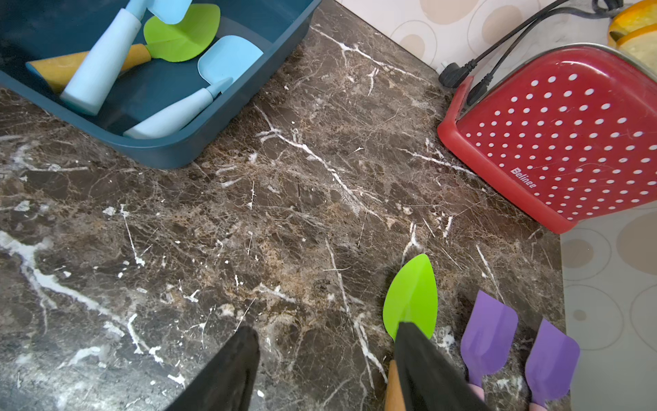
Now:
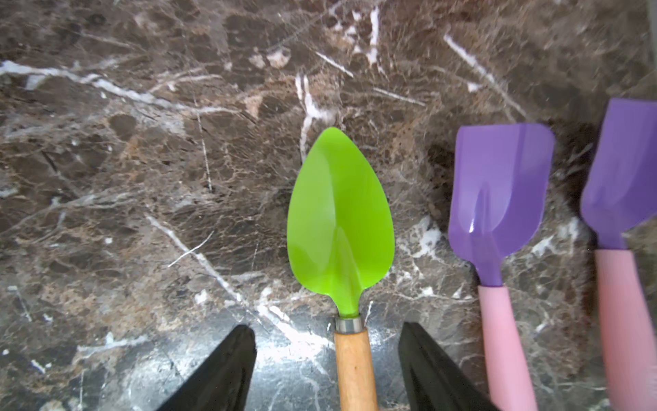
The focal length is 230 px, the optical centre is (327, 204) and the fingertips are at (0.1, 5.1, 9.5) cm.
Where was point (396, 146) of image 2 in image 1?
[444, 280]
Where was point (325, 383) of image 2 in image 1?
[370, 394]
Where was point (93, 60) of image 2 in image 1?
[336, 165]
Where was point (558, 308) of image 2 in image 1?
out of view
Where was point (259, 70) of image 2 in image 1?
[398, 210]
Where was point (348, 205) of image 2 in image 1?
[418, 296]
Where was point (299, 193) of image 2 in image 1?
[401, 275]
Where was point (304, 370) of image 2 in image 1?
[362, 377]
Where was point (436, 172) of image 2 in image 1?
[459, 305]
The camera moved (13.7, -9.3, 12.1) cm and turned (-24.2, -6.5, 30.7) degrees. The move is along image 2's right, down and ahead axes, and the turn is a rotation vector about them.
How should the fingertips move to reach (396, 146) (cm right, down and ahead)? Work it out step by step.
Same point in image 1: (444, 280)
Lens distortion: small
With the camera's turn undone = (444, 280) rotated by (24.2, 6.5, -30.7) degrees = (478, 103)
Shift in x = 478 - 396 = 82 px
Pixels from centre = 478 - 327 = 151 px
Depth = (focal length × move right - pixels from centre × move ahead) / shift = (230 × 13.7 - 151 × 12.1) / 82 = (3151 - 1827.1) / 82 = 1323.9 / 82 = 16.1 cm
Right of the camera ≈ 4.8 cm
Down from the camera ≈ -3.8 cm
From the fingertips = (right, down, depth) - fingertips = (4.8, -3.8, 16.1) - (0.1, 5.1, 9.5) = (4.7, -8.9, 6.6) cm
Between the fingers? no
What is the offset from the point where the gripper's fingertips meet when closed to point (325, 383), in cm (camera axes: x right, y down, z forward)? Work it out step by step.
Same point in image 1: (370, 394)
Lens distortion: small
With the camera's turn undone = (370, 394) rotated by (24.2, 6.5, -30.7) degrees = (442, 231)
Shift in y = 231 - 383 = -152 px
Pixels from centre = 231 - 204 = 27 px
Depth = (focal length × move down - pixels from centre × move ahead) / shift = (230 × (-9.3) - 27 × 12.1) / (-152) = (-2139 - 326.7) / (-152) = -2465.7 / (-152) = 16.2 cm
Right of the camera ≈ -0.2 cm
Down from the camera ≈ 11.8 cm
From the fingertips = (right, down, depth) - fingertips = (-0.2, 11.8, 16.2) - (0.1, 5.1, 9.5) = (-0.3, 6.7, 6.7) cm
Between the fingers? no
